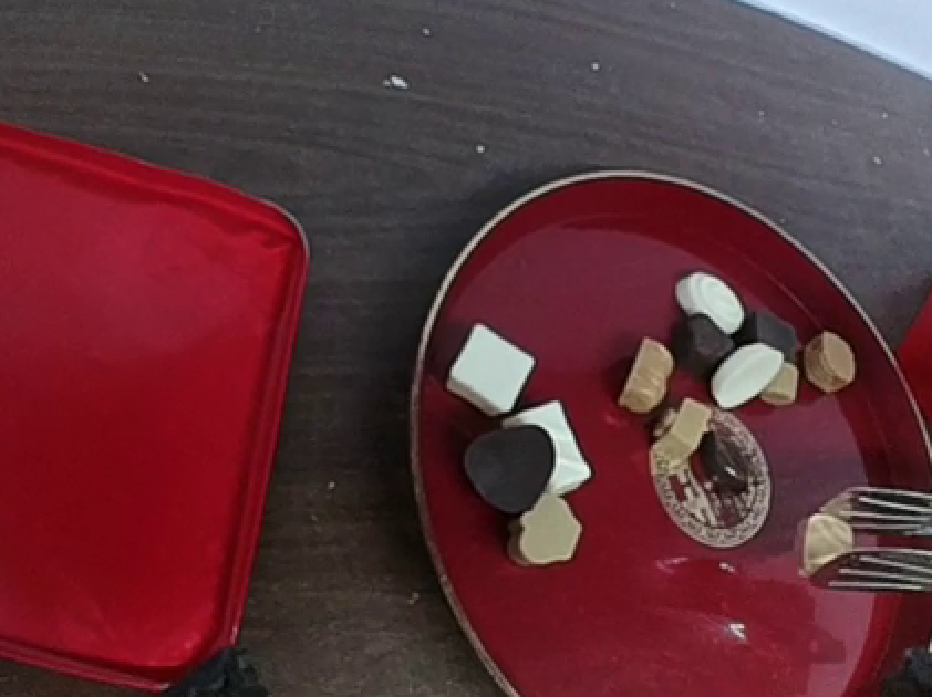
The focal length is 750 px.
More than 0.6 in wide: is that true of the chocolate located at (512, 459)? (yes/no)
Yes
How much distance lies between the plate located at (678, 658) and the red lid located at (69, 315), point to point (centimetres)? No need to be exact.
Approx. 27 cm
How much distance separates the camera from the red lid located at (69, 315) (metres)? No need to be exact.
Approx. 0.23 m
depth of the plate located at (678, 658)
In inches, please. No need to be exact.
Approx. 11 in
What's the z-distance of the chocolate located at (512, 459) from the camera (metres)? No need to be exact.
Approx. 0.26 m
